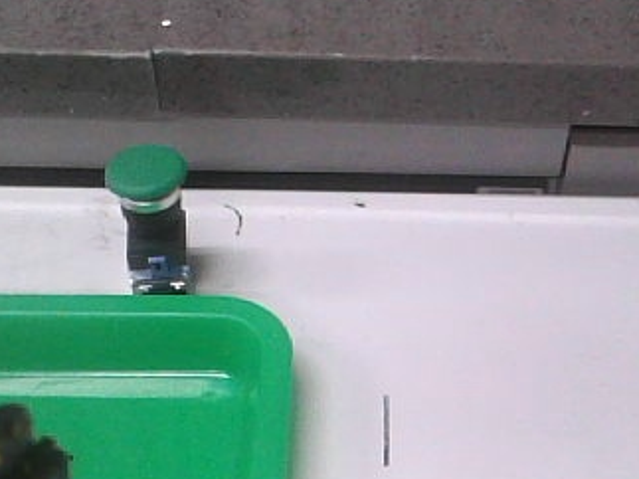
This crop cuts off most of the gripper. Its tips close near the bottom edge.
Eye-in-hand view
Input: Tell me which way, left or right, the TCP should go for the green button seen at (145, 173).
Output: Left.
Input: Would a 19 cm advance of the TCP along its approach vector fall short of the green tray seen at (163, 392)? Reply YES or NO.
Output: YES.
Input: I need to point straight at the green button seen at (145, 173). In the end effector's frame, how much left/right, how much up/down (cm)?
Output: Left: 10.2 cm, down: 7.7 cm.
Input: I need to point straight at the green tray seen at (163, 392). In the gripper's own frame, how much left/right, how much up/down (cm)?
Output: Left: 9.2 cm, down: 17.0 cm.
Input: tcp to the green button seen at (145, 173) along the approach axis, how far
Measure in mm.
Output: 333 mm.
